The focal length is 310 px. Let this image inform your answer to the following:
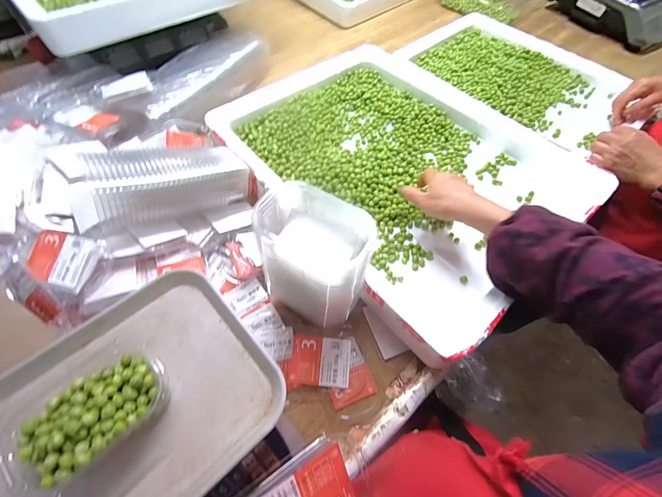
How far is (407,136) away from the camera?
615mm

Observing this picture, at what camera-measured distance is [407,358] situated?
441 millimetres

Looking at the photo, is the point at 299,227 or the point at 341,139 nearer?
the point at 299,227

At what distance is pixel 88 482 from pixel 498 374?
4.001ft

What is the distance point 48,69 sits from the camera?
0.729 m

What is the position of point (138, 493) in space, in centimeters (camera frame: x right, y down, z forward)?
(-17.1, 21.8, 27.5)

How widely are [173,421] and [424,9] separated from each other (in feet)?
4.200

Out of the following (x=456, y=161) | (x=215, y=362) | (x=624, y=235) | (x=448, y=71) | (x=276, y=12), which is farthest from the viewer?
(x=276, y=12)

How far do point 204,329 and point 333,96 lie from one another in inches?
22.20

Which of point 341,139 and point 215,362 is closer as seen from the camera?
point 215,362

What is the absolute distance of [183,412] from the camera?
0.311 metres

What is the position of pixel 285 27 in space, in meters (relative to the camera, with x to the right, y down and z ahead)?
(-0.133, -0.650, 0.907)

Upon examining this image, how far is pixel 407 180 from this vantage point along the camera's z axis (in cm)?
54.9

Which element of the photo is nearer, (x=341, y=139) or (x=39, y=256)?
(x=39, y=256)

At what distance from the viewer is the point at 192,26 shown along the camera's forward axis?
2.350ft

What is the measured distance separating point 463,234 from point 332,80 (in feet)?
1.555

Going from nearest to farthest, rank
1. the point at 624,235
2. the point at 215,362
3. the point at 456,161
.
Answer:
the point at 215,362, the point at 456,161, the point at 624,235

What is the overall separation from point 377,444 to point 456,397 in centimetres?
89.8

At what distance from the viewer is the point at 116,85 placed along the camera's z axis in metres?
0.563

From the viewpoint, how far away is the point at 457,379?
3.688ft

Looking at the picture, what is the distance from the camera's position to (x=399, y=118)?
646 millimetres

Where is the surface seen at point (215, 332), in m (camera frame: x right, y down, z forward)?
(-0.132, 0.096, 0.353)

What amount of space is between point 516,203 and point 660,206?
216 mm
